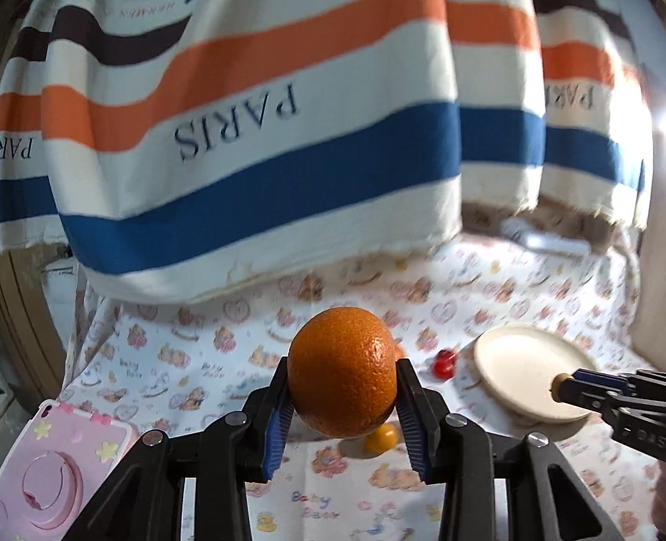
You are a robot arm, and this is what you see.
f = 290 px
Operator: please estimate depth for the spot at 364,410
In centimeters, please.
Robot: 8.6 centimeters
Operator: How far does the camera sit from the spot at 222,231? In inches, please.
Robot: 9.8 inches
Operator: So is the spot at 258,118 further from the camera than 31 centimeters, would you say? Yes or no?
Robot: no
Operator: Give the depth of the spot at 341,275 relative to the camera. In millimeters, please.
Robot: 322 millimeters
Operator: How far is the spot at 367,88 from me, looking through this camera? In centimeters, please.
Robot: 20.3 centimeters
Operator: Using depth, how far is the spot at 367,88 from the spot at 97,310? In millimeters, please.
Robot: 420 millimeters
